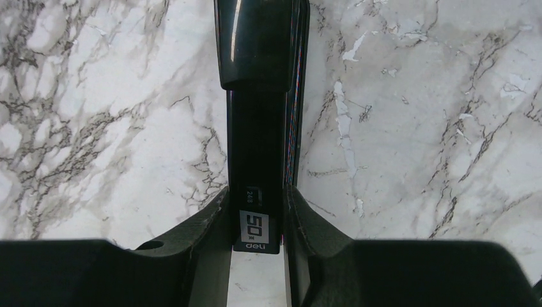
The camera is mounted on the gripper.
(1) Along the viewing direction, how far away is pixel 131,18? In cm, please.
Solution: about 18.6 centimeters
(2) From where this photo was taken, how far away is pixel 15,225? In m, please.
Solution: about 0.226 meters
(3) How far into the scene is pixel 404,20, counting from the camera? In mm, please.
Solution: about 161 millimeters
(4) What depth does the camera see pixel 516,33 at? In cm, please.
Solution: about 15.3 centimeters
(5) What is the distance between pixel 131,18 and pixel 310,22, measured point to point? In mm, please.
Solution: about 121 millimeters
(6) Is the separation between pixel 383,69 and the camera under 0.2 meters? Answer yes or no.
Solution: yes
